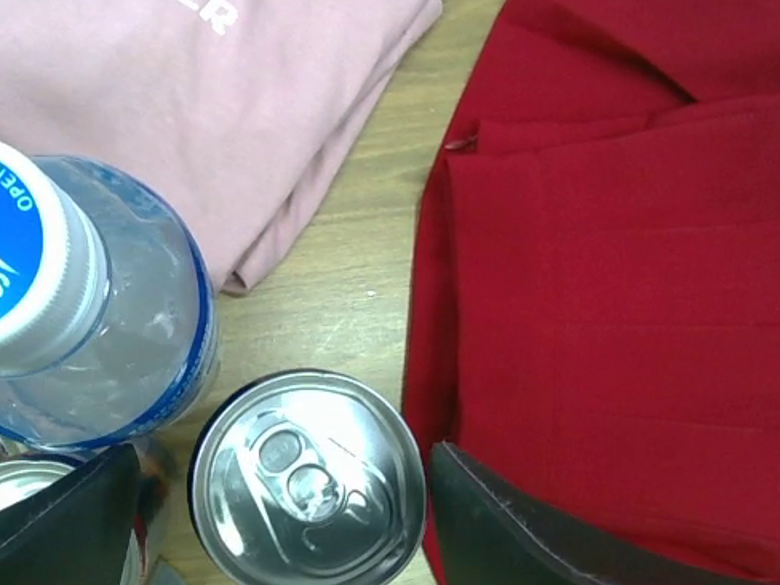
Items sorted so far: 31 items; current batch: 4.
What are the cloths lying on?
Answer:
The cloths are lying on a wooden surface.
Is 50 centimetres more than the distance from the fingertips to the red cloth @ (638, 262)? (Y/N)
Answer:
Y
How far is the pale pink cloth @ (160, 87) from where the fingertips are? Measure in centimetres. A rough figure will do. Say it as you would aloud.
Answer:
nineteen centimetres
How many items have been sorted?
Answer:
31 items
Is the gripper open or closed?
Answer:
The gripper is open, with its fingers spread apart.
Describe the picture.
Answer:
A gripper's dark fingers reach over a wooden surface holding metal cans, a clear plastic bottle with a white and blue cap, a pale pink cloth and a red cloth.
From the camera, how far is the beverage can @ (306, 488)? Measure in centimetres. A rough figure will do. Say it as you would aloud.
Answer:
fourteen centimetres
